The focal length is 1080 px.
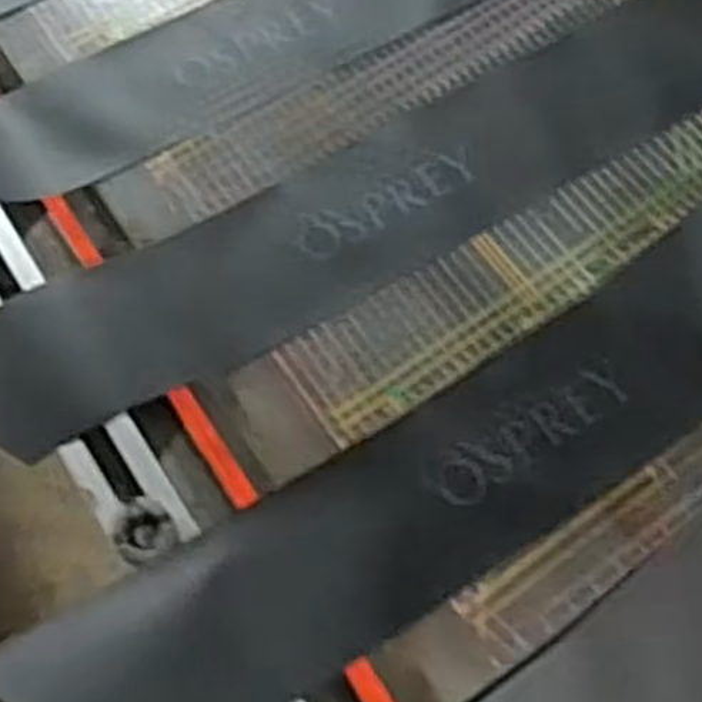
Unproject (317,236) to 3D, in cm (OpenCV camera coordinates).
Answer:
(-2.5, -8.5, 79.4)

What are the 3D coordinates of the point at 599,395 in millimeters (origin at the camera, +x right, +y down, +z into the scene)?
(164, 27, 749)

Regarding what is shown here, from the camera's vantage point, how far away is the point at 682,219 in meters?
0.789

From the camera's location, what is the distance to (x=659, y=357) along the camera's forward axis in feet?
2.490

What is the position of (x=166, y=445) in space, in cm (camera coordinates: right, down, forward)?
(-12.2, 6.1, 72.5)

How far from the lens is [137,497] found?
2.272ft

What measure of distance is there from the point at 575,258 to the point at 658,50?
199mm

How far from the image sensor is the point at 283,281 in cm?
78.6

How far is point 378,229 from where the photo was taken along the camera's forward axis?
2.615 feet

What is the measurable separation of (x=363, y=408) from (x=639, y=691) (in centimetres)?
38.6

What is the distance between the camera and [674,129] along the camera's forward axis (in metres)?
0.828

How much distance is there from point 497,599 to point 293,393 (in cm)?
18.3

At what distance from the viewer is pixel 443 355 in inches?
30.26

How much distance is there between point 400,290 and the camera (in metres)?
0.784

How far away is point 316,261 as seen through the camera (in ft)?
2.590

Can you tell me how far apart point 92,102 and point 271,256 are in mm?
199

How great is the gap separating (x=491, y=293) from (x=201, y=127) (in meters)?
0.256
